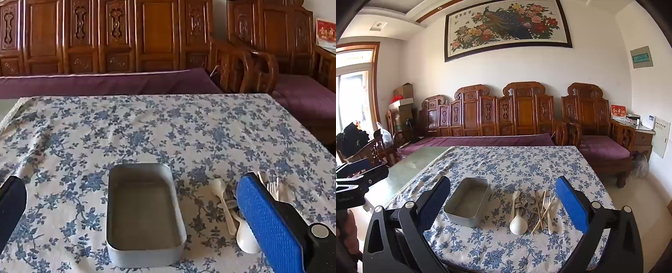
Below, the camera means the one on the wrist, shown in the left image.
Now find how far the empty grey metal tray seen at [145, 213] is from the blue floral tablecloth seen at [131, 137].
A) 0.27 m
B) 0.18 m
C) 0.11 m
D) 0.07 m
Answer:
A
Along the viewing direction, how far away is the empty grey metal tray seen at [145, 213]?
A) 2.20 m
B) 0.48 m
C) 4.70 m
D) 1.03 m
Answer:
B
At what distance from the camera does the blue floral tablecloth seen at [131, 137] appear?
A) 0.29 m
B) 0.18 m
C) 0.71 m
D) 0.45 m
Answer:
C
